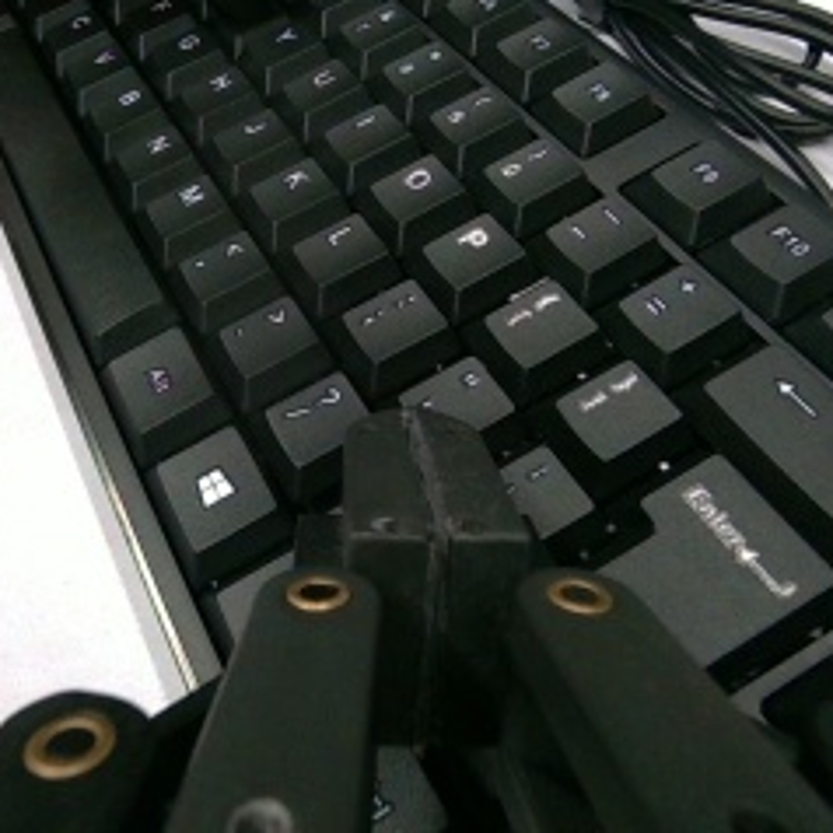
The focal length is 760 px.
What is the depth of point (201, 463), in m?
0.120
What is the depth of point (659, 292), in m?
0.120
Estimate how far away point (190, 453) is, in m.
0.121
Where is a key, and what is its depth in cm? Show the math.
Location: (428, 204)
Edges: (378, 230), (453, 179)
Size in the image = √((453 - 378)² + (230 - 179)²) = 91 px
Physical size ≈ 1.7 cm
Distance = focal length × physical size / size in the image = 760 × 1.7 / 91 = 14.2 cm
